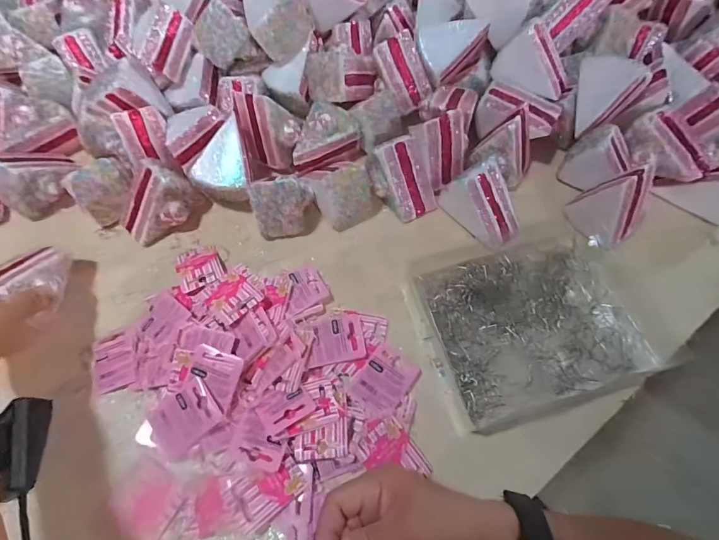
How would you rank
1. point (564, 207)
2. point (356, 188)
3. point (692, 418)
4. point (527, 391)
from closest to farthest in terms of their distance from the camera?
point (527, 391)
point (356, 188)
point (564, 207)
point (692, 418)

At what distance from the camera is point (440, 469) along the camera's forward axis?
379mm

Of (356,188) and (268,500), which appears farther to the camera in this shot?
(356,188)

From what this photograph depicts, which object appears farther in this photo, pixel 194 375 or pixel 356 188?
pixel 356 188

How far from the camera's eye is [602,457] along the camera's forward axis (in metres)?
1.299

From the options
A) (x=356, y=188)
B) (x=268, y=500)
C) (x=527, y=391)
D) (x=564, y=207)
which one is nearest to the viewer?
(x=268, y=500)

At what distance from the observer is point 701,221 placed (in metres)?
0.528

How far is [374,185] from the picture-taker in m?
0.472

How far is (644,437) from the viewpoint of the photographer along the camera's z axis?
4.066ft

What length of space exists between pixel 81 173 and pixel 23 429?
264 millimetres

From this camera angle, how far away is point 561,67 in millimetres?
516

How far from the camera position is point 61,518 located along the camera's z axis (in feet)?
1.166

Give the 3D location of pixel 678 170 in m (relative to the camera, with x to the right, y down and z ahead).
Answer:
(0.381, -0.119, 0.486)

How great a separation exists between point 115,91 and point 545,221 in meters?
0.528

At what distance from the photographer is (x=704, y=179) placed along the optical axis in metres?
0.497

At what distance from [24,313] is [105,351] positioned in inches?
3.00

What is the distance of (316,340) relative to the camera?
40.3cm

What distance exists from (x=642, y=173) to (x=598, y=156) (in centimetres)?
6.7

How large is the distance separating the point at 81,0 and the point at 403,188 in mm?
586

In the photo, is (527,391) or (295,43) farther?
(295,43)

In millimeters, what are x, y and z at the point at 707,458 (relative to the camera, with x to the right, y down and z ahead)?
(990, 535, 1156)

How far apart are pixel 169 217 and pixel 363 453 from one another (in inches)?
12.81

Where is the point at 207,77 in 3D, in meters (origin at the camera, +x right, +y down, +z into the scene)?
(-0.197, -0.249, 0.526)
